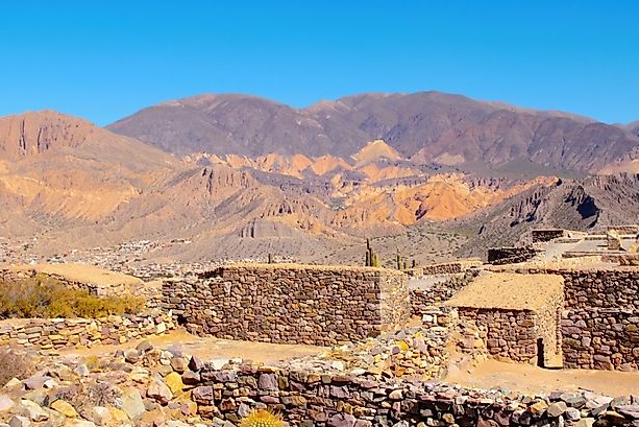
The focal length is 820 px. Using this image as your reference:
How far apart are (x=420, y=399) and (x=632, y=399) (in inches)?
68.3

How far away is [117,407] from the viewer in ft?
24.9

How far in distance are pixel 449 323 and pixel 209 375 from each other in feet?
13.1

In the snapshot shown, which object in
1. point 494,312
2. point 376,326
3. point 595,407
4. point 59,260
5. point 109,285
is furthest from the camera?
point 59,260

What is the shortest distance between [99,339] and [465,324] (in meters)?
5.45

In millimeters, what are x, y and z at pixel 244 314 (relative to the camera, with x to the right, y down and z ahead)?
(-1295, 1754, 14448)

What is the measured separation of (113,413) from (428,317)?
16.4 feet

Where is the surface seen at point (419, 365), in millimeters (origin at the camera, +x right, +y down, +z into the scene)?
(1195, 1807, 9765)

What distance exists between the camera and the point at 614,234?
25682mm

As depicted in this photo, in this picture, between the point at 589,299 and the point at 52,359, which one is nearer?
the point at 52,359

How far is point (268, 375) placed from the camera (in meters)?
7.99

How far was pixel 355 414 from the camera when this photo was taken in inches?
291

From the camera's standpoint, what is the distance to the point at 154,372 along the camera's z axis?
8.46 meters

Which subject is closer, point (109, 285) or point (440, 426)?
point (440, 426)

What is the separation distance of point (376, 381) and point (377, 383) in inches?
3.1

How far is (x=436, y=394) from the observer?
7.00 meters

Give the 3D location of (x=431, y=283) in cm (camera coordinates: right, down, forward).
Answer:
(248, 155, 1807)

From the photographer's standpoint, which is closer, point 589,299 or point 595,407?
point 595,407

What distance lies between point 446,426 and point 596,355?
18.1 ft

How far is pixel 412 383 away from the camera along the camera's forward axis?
23.9 feet

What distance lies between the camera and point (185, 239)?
79591 millimetres

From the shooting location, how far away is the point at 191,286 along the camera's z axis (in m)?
14.6

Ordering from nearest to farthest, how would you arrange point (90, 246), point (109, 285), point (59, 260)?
point (109, 285), point (59, 260), point (90, 246)
